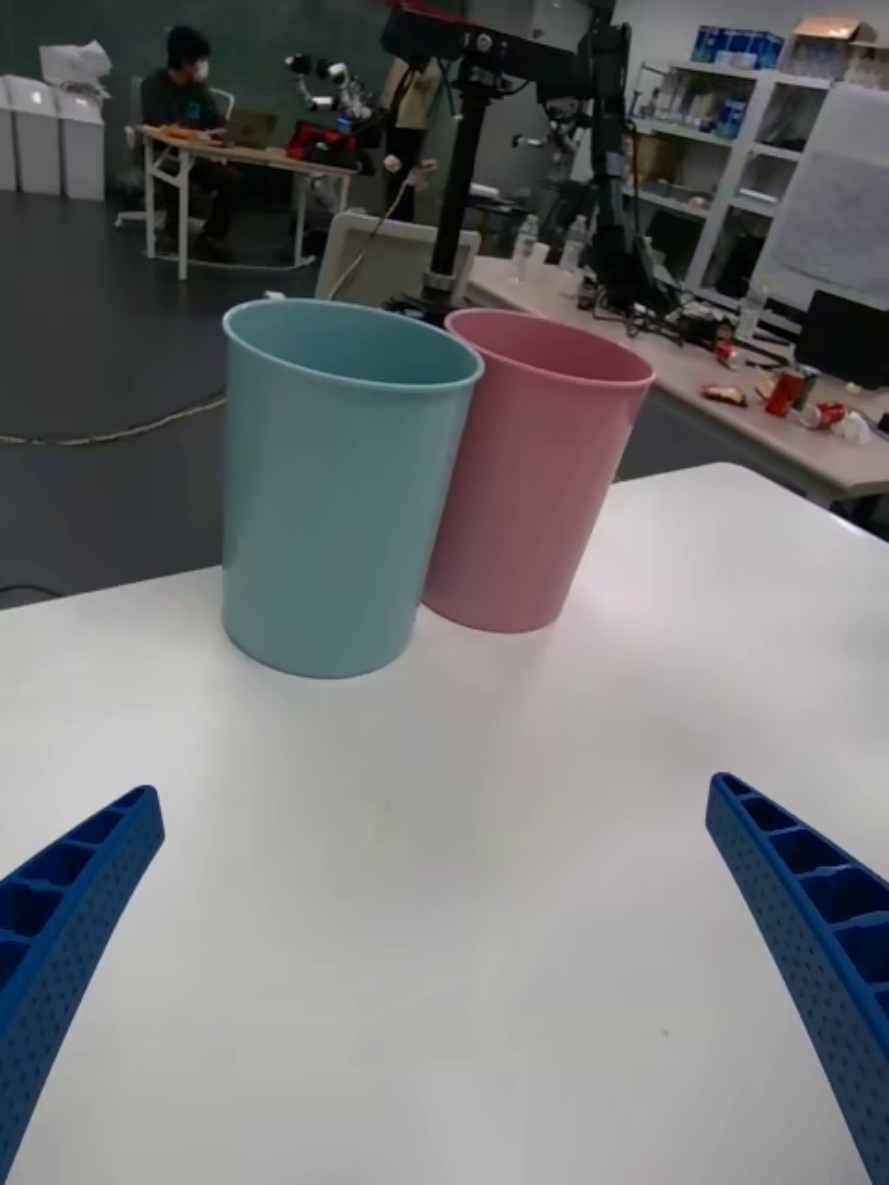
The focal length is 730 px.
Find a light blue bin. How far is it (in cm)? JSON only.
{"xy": [341, 454], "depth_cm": 41.6}
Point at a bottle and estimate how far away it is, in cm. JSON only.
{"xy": [526, 241], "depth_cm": 253.1}
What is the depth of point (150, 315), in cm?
372.6
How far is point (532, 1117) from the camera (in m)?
0.31
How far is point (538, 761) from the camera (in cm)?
49.1
